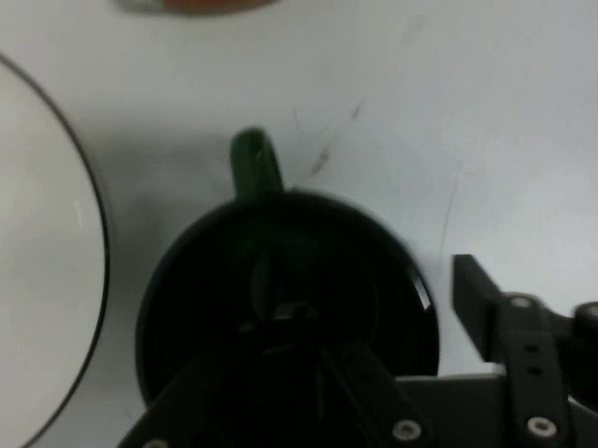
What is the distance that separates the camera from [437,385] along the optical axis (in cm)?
11.7

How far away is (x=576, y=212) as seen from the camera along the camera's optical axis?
0.236 meters

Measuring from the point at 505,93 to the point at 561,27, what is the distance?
0.114ft

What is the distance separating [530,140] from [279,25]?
0.115m

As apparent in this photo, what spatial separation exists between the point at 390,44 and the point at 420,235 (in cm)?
8.1

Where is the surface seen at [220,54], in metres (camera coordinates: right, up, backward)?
(-0.034, 0.071, -0.240)

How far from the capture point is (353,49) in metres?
0.237

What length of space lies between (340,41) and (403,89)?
0.033 meters

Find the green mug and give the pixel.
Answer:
(307, 252)

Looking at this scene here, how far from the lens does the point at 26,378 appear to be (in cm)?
24.0

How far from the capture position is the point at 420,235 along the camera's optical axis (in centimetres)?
23.8

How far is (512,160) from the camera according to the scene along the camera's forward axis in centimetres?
23.6

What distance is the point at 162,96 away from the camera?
0.241m

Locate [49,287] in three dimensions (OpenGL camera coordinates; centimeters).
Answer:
(-10.5, -2.7, -23.9)

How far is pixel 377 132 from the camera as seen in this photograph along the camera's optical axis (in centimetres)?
23.8
